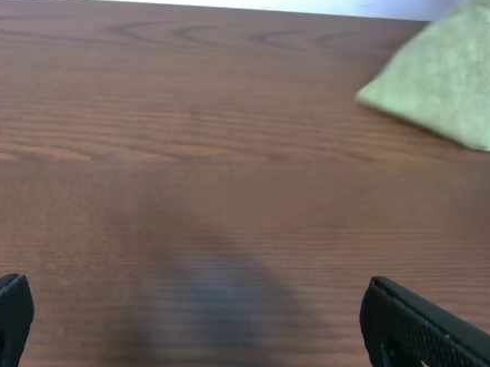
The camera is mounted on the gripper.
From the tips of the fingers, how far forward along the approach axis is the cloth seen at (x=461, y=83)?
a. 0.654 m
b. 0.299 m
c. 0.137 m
b. 0.299 m
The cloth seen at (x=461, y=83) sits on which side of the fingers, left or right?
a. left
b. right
b. right
